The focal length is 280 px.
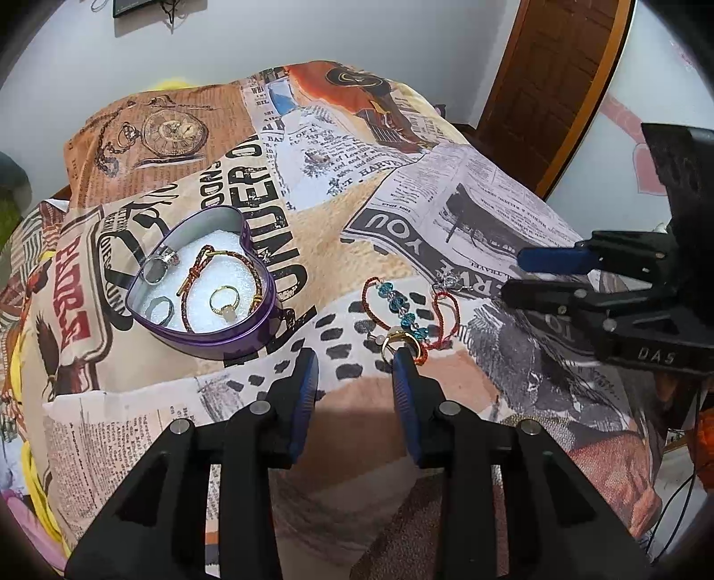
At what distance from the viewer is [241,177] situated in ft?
0.748

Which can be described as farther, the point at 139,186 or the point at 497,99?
the point at 497,99

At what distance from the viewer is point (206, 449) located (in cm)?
5.9

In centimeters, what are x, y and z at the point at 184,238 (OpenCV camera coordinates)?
(-12.4, -3.5, 16.5)

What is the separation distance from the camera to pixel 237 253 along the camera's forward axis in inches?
6.37

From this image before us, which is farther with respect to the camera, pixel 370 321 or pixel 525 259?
pixel 525 259

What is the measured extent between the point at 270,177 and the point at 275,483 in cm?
24.2

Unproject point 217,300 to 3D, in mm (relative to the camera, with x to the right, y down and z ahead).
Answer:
(-83, 7, 147)

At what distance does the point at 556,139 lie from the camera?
1208mm

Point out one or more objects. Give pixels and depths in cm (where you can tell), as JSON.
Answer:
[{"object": "purple heart-shaped tin", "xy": [209, 330], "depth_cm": 13.4}, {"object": "wooden door", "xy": [558, 76]}, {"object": "gold ring", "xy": [399, 337]}, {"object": "braided bracelet", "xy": [223, 272]}, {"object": "silver charm", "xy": [450, 282], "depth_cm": 16.5}]

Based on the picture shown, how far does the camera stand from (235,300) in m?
0.148

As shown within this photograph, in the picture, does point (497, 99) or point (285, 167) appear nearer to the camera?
point (285, 167)

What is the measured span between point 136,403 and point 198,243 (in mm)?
116

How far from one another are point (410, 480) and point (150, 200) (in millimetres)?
345

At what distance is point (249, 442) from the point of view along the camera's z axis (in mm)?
61

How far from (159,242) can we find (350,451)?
6.87 inches

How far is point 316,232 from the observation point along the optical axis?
0.204 m

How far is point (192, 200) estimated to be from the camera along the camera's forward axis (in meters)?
0.205
